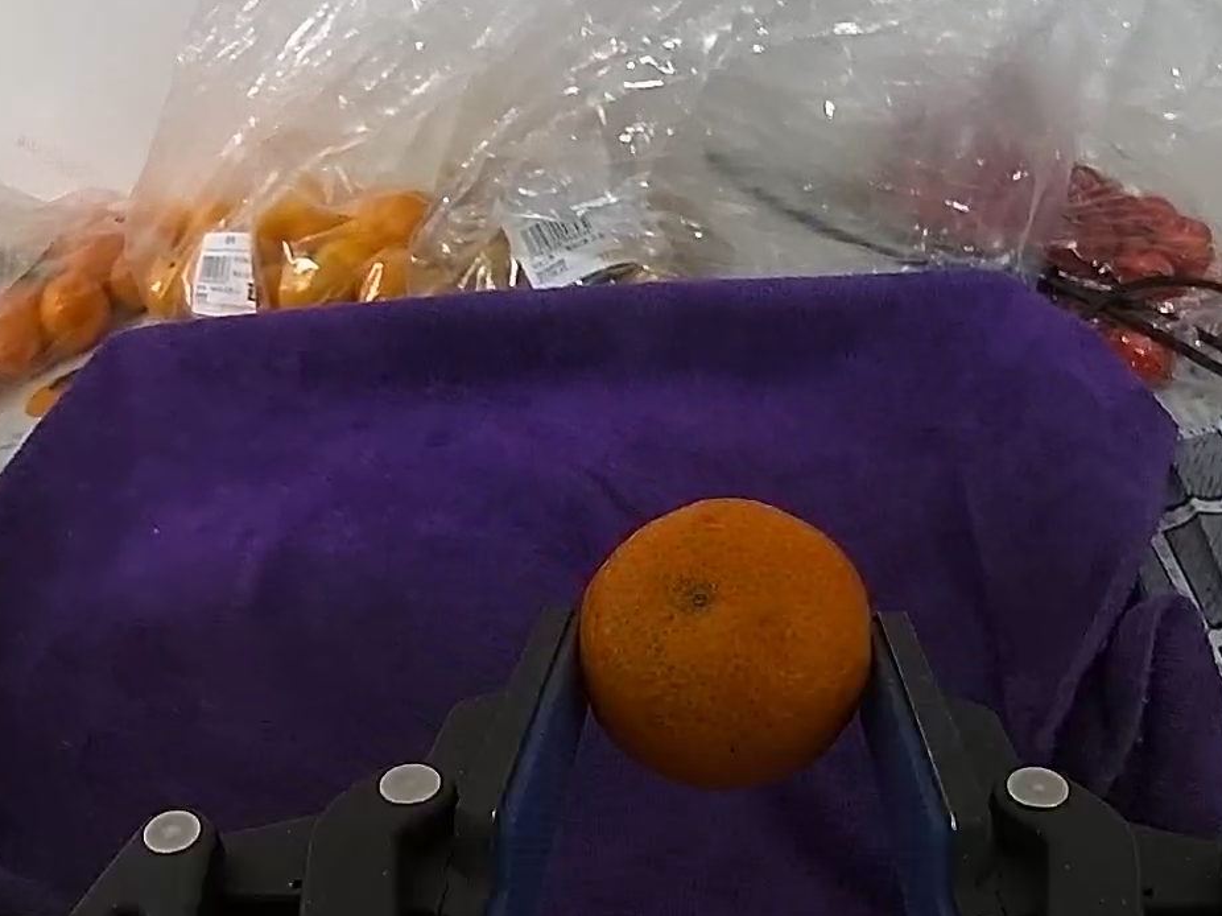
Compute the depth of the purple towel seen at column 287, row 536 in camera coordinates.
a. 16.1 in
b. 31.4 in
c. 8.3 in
c
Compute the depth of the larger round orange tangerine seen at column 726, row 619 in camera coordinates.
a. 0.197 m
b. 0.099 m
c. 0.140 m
b
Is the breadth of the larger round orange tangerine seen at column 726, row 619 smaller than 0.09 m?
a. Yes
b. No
a
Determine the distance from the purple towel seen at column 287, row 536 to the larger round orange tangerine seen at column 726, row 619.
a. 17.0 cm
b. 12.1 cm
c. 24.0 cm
a
